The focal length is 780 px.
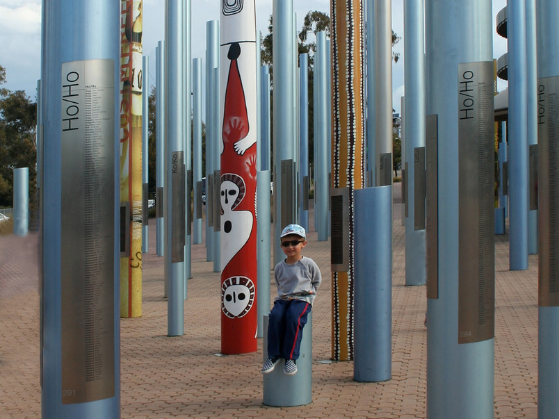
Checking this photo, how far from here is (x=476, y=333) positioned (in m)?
3.66

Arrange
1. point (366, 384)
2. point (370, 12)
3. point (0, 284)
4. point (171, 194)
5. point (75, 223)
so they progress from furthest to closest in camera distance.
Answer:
point (370, 12), point (171, 194), point (0, 284), point (366, 384), point (75, 223)

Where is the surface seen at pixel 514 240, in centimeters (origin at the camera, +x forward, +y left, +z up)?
(1389, -418, -56)

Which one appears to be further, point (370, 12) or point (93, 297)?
point (370, 12)

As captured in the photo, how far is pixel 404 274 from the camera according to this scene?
1499cm

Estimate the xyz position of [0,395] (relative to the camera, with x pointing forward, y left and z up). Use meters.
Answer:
(6.57, 2.34, -1.57)

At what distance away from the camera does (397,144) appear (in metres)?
56.0

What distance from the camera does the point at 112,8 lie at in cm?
331

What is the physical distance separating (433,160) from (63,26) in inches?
68.7

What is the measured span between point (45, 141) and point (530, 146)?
10.2 metres

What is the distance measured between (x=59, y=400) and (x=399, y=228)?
23136 mm

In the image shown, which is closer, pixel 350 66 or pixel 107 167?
pixel 107 167

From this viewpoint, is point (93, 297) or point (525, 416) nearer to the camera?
point (93, 297)

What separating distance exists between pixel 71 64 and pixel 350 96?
14.6ft

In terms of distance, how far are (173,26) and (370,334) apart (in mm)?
5325

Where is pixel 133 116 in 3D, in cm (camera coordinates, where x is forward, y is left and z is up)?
(1133, 211, 135)

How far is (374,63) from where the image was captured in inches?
358

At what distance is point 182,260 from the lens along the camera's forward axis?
9.58 metres

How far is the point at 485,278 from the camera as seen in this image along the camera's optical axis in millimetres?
3666

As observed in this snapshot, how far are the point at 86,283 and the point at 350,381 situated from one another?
3912 millimetres

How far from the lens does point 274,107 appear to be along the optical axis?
31.8ft

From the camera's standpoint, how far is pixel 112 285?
3.29 metres

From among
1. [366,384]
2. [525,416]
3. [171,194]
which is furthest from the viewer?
[171,194]
